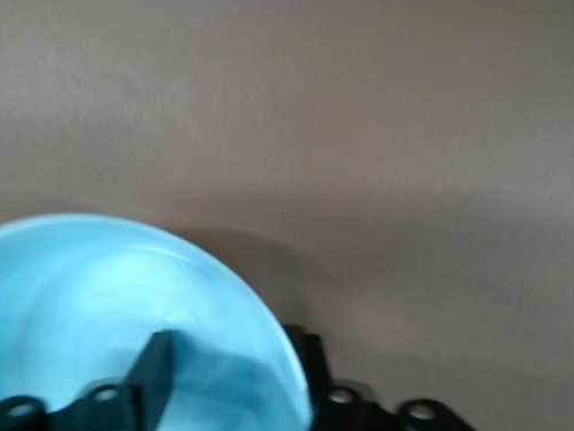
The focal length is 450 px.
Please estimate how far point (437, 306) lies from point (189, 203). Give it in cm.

approx 9.4 centimetres

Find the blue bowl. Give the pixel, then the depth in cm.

(71, 311), 14.4 centimetres

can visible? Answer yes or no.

No

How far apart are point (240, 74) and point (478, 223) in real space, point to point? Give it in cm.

Just about 9.8 centimetres.

